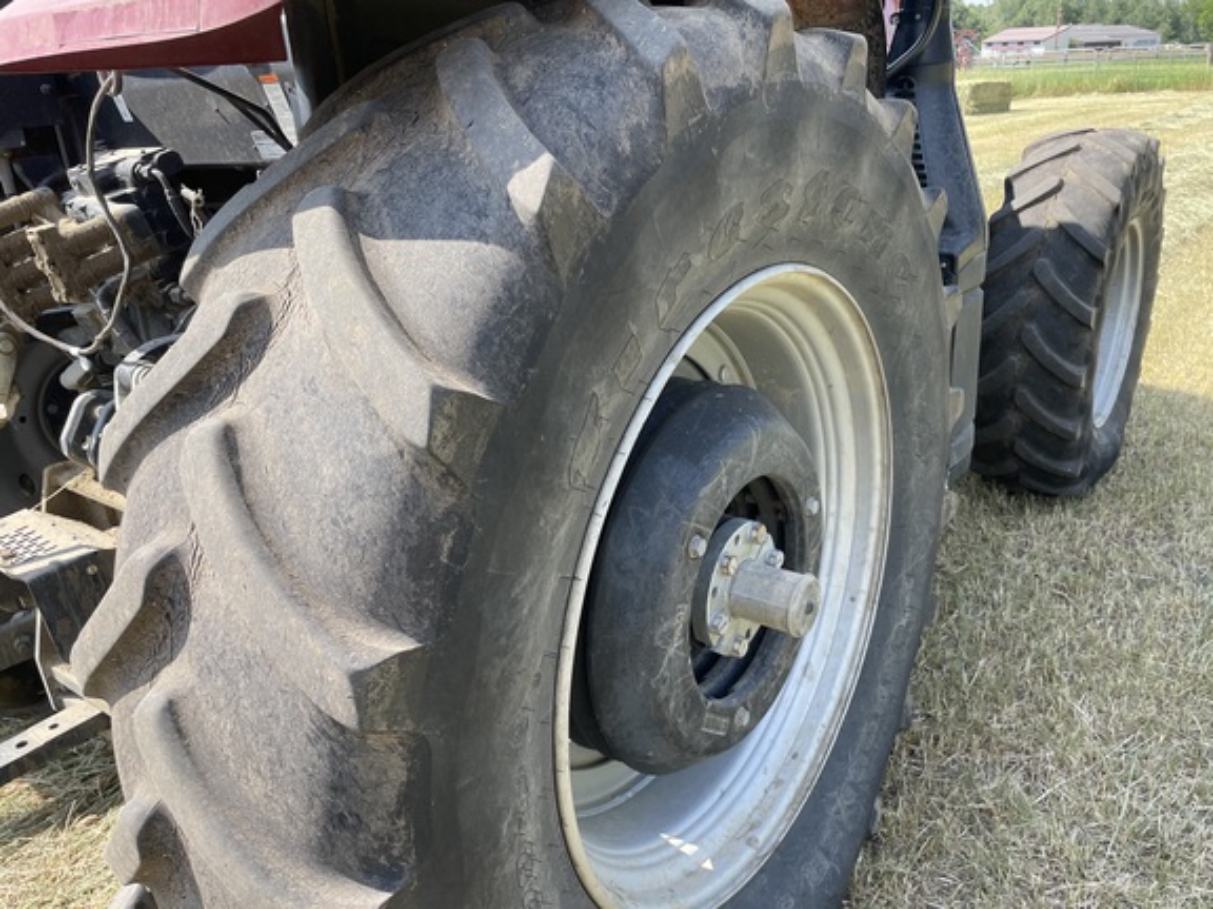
Input: I want to know how far the wheel hub seen at [700, 583] is from the camera.
[1] 1.31 m
[2] 2.69 m
Output: [2] 2.69 m
Input: How far is the wheel hub seen at [700, 583] located from the white wheel rim seen at [813, 701]?
[1] 0.81 m
[2] 0.52 m
[3] 1.25 m
[4] 0.34 m
Output: [2] 0.52 m
Input: Is the white wheel rim seen at [813, 701] more distant from the camera than 7 m?
[1] No
[2] Yes
Output: [1] No
Input: Which lies at the greater depth: the point at [605, 59] or the point at [1064, 230]?
[1] the point at [605, 59]
[2] the point at [1064, 230]
Output: [2] the point at [1064, 230]
Input: Under 5 m from the camera, the point at [348, 468]?
[1] Yes
[2] No
Output: [1] Yes
Input: Guess how far the point at [955, 781] is from the lens.
[1] 5.10 m
[2] 12.05 m
[3] 3.31 m
[4] 7.84 m
Output: [3] 3.31 m
Input: How distant is the point at [605, 59] from the point at [1064, 230]?
[1] 3.80 m
[2] 2.05 m
Output: [2] 2.05 m
